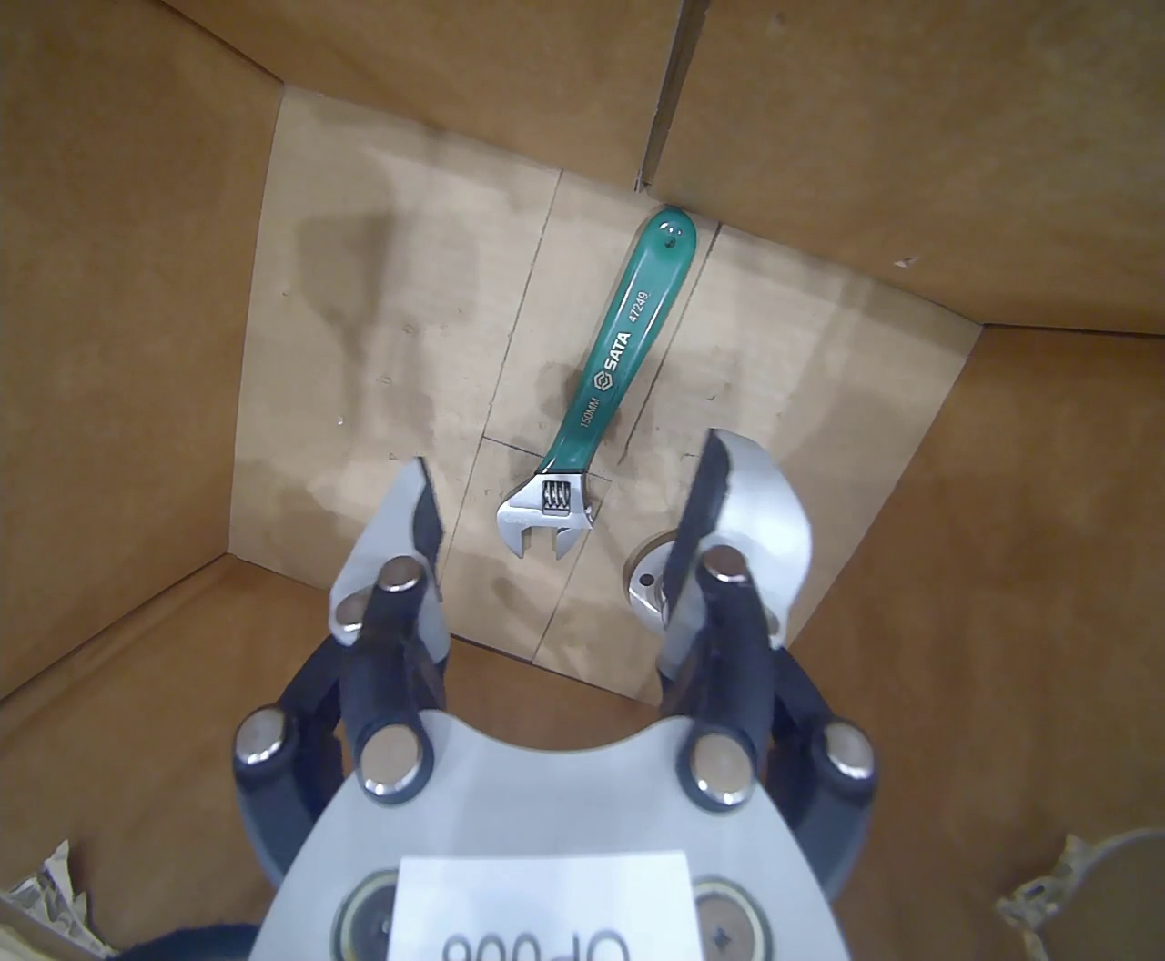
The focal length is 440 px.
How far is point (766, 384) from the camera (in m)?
0.166
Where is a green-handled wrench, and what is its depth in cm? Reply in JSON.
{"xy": [552, 499], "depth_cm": 18.6}
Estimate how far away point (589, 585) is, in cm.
20.2
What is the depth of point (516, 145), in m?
0.144
